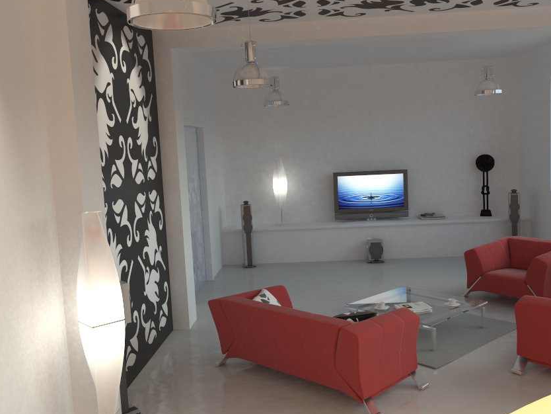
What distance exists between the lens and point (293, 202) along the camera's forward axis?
11120 millimetres

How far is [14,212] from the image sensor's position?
357cm

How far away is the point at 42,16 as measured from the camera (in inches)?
156

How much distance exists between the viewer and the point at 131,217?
573cm

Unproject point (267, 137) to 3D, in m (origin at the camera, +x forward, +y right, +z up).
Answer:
(11.02, -0.14, 1.31)

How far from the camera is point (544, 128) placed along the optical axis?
9.44 meters

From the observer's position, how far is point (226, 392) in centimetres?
520

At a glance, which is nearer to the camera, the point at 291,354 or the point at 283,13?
the point at 291,354

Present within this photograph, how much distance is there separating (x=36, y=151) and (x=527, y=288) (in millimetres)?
5677

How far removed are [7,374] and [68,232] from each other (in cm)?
106

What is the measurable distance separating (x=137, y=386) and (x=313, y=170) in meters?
6.37

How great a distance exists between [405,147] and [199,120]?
402 cm

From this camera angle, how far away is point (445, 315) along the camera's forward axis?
608 cm

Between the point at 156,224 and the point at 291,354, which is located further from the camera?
the point at 156,224

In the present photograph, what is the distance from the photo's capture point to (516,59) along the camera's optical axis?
414 inches

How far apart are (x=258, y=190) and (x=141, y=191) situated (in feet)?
17.0

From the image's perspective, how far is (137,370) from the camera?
5.70m

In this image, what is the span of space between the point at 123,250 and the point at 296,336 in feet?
5.97

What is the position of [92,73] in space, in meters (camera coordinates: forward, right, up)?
(4.36, -1.35, 0.98)

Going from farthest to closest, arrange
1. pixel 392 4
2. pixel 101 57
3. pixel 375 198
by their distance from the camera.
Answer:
1. pixel 375 198
2. pixel 392 4
3. pixel 101 57

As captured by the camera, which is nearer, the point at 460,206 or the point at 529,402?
the point at 529,402

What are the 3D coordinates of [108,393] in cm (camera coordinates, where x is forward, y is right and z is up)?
(392, -111, -123)

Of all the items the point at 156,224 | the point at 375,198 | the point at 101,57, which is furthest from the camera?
the point at 375,198
